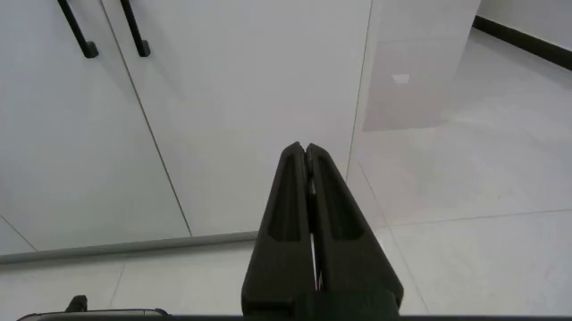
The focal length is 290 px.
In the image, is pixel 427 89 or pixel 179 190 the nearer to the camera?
pixel 179 190

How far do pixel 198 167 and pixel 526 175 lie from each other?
1.047m

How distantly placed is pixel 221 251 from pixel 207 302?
134 millimetres

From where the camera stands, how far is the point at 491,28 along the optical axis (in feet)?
5.965

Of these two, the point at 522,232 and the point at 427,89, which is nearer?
the point at 522,232

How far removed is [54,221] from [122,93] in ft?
1.363

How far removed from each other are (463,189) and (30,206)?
3.837 ft

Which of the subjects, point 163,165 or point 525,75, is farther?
point 525,75

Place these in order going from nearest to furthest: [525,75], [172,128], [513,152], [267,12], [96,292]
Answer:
[267,12]
[172,128]
[96,292]
[513,152]
[525,75]

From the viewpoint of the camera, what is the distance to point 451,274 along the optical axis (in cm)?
73.2

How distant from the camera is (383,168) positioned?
100.1 centimetres

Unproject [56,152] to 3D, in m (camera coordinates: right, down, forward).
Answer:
(-0.433, -0.019, 0.550)

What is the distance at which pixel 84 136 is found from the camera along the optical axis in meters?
0.533

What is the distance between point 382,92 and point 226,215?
0.779 meters

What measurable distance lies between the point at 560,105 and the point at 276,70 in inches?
55.58

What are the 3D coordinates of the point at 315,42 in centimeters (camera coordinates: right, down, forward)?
(4.8, -18.5, 44.9)

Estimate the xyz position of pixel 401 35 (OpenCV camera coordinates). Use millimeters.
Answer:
(404, -435, 989)

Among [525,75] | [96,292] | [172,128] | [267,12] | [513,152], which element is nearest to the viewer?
[267,12]

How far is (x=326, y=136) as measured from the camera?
56.8 centimetres

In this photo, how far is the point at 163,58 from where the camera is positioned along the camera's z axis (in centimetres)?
45.2

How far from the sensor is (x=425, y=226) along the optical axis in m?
0.833

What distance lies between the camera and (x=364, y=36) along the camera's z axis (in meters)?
0.445

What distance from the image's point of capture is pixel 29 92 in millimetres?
472
